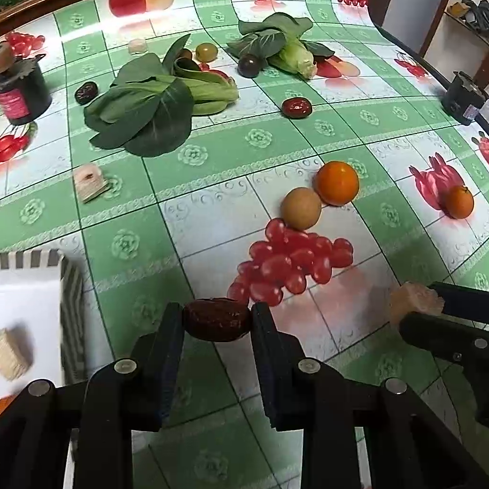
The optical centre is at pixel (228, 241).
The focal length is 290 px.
Estimate the camera-relative 3D coordinates of the wrinkled dark-red date. Units: cm. Axes: x right, y down, z forward.
(0.0, 3.5, 11.0)
